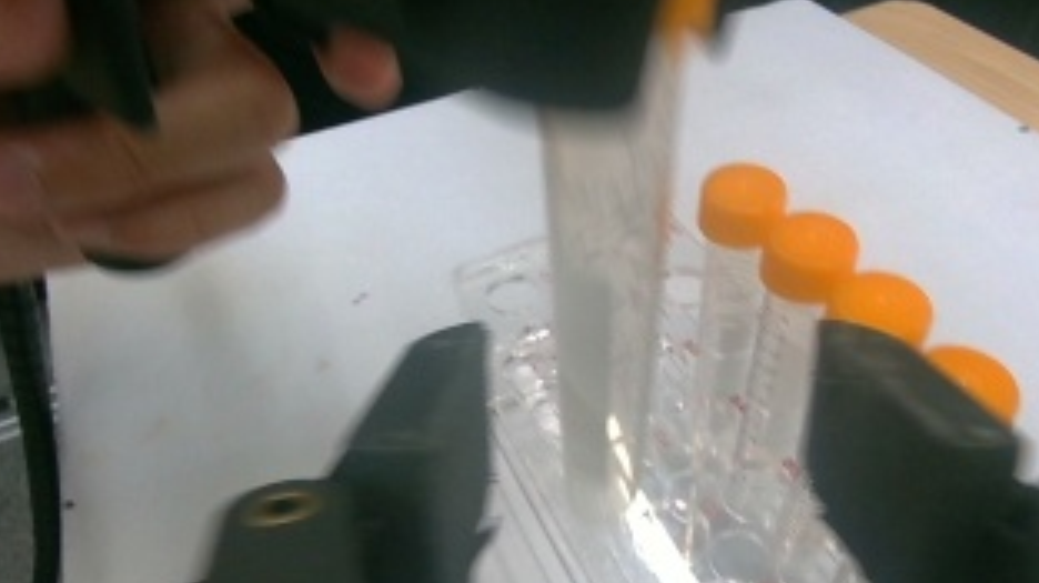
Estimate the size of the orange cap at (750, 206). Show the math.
Real size ≈ 1.9 cm
Endpoints: (700, 206), (784, 206)
Size in pixels = 784 − 700 = 84 px
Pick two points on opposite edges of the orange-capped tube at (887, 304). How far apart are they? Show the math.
Real size ≈ 1.9 cm
Endpoints: (835, 287), (930, 318)
Size in pixels = √((930 − 835)² + (318 − 287)²) = 100 px
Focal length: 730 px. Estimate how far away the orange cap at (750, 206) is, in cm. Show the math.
Depth = focal length × real size / size in pixels = 730 × 1.9 / 84 = 16.5 cm
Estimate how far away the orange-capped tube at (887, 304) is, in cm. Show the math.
Depth = focal length × real size / size in pixels = 730 × 1.9 / 100 = 13.9 cm
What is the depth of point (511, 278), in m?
0.234
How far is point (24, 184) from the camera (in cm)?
11.9
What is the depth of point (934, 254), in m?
0.334
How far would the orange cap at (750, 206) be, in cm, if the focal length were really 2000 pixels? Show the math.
Depth = focal length × real size / size in pixels = 2000 × 1.9 / 84 = 45.2 cm
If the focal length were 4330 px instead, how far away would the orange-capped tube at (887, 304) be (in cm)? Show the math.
Depth = focal length × real size / size in pixels = 4330 × 1.9 / 100 = 82.3 cm
